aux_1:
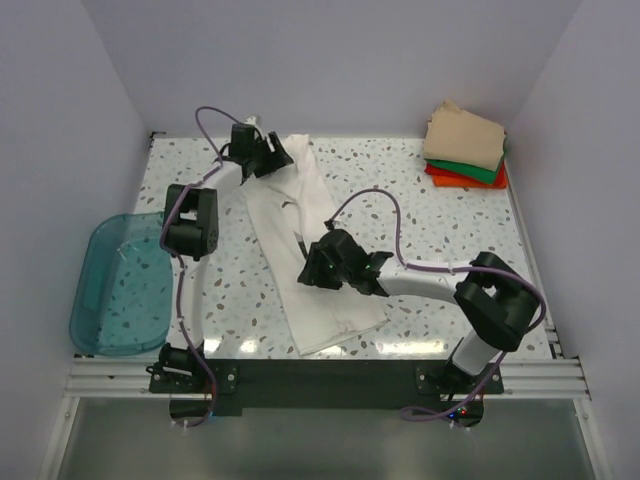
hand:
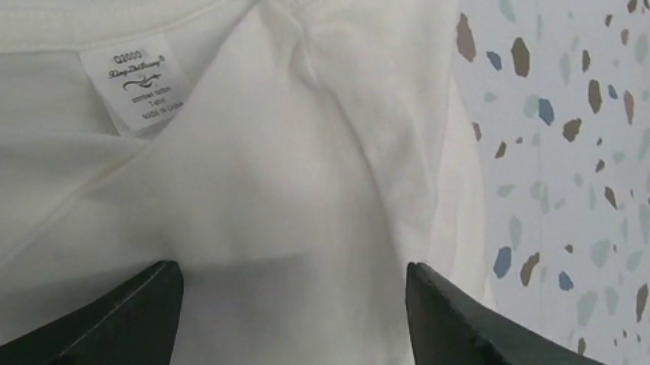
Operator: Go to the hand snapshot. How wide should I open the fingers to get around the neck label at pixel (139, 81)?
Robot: 2.3 cm
